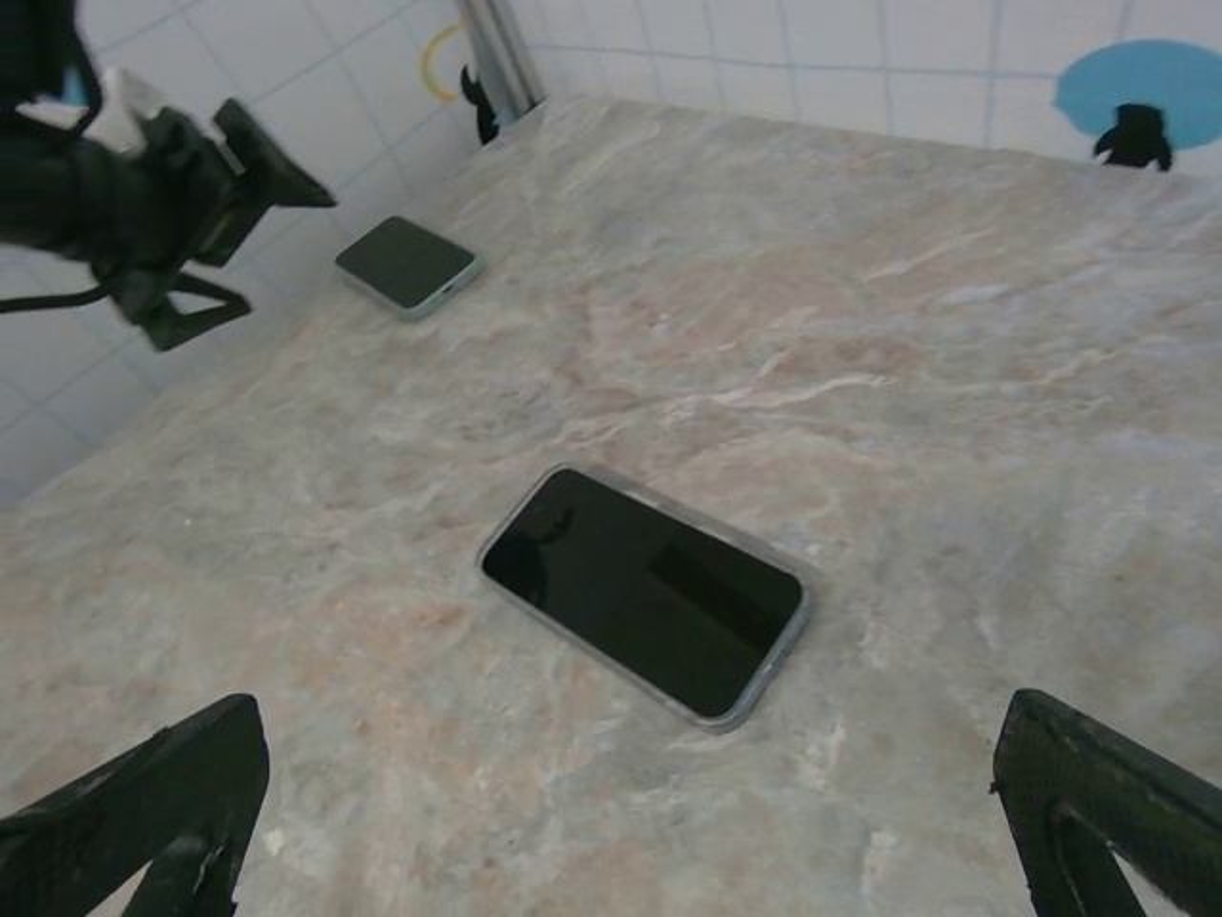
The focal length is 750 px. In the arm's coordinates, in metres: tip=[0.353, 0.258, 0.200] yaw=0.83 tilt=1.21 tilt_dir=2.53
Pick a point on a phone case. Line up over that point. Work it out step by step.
Phone case: pixel (638, 491)
Going straight down, the gripper lands: below the image
Error right in the image ≈ -0.059 m
Error up in the image ≈ 0.202 m
Image right, in the arm's axes = (cos(yaw), sin(yaw)) = (cos(0.83), sin(0.83)) = (0.675, 0.738)
Image up, in the arm's axes = (-sin(yaw), cos(yaw)) = (-0.738, 0.675)
Move = error right × image right + error up × image up = -0.059 × (0.675, 0.738) + 0.202 × (-0.738, 0.675) = (-0.189, 0.093) m
Goal = tip + move = (0.353, 0.258) + (-0.189, 0.093) = (0.164, 0.351) m
Distance to move = √((-0.189)² + 0.093²) = 0.211 m
Lined up to begin with (within 0.02 m)? 0.211 ≥ 0.02, so no
